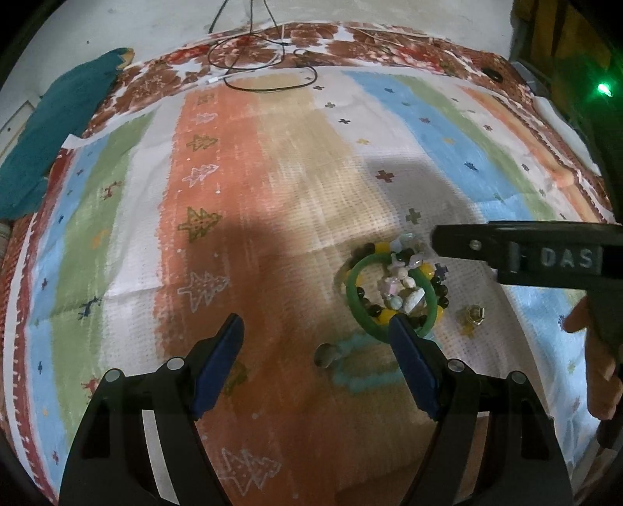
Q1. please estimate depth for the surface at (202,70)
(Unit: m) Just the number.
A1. 0.390

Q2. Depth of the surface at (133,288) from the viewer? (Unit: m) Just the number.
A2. 0.162

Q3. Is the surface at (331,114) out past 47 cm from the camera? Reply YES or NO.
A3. NO

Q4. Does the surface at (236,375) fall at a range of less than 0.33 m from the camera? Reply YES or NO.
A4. YES

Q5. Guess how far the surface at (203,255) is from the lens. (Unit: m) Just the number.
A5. 0.183

